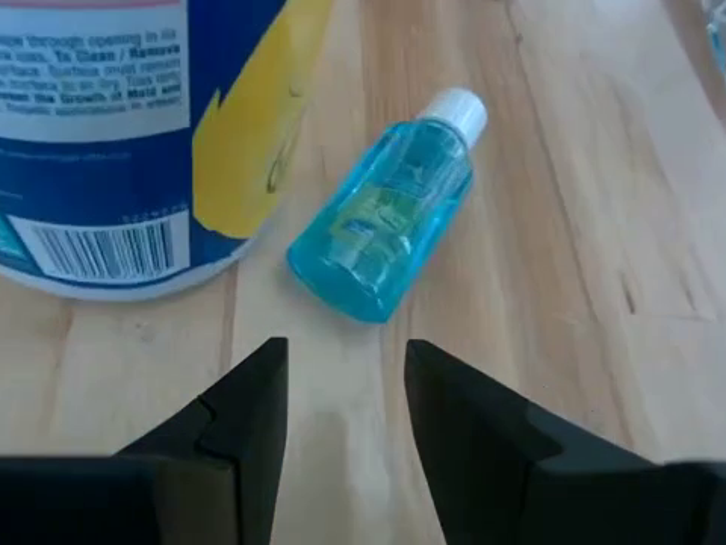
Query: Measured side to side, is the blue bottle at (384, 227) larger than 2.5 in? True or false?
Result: false
